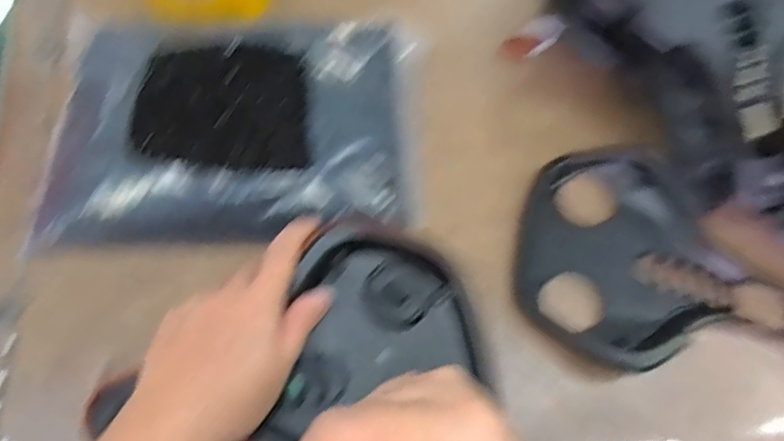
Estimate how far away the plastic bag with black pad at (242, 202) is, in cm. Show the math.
Edge pixels: (57, 138), (400, 128)
Physical size ≈ 26.9 cm
Size in the image = √((400 − 57)² + (138 − 128)²) = 343 px
Focal length ≈ 570 px
Depth = focal length × physical size / size in the image = 570 × 26.9 / 343 = 44.7 cm
